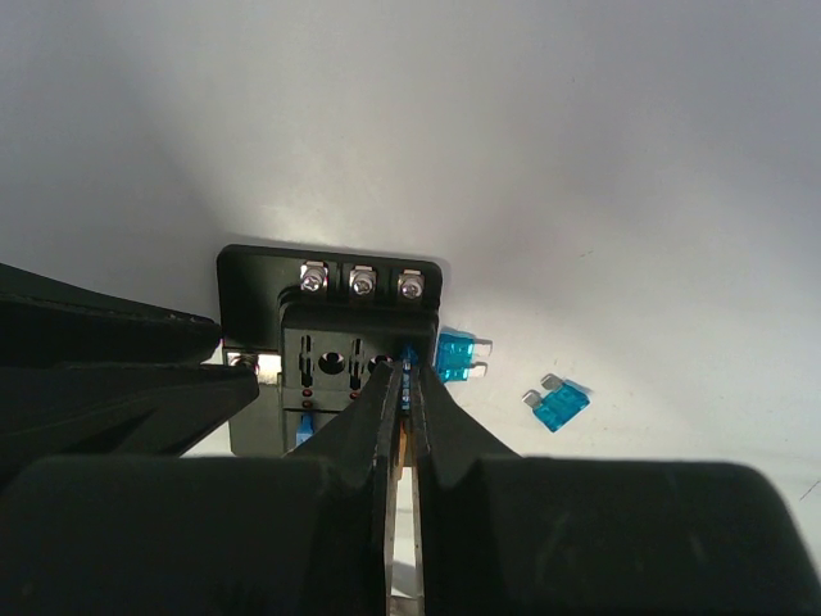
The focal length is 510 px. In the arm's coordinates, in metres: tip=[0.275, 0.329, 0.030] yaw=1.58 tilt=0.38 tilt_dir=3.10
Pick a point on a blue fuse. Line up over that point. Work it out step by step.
Blue fuse: at (562, 403)
Spot straight below the gripper: (396, 329)
Gap right in the picture ≈ 0.060 m
Gap up in the picture ≈ -0.032 m
Picture right, in the arm's axes = (cos(yaw), sin(yaw)) = (cos(1.58), sin(1.58)) = (-0.009, 1.000)
Picture up, in the arm's axes = (-sin(yaw), cos(yaw)) = (-1.000, -0.009)
Move = gap right * picture right + gap up * picture up = 0.060 * (-0.009, 1.000) + (-0.032) * (-1.000, -0.009) = (0.031, 0.060) m
Target = tip + move = (0.275, 0.329) + (0.031, 0.060) = (0.306, 0.389) m
Distance to move = sqrt(0.031^2 + 0.060^2) = 0.068 m
Lined up already (within 0.02 m)? 0.068 >= 0.02, so no
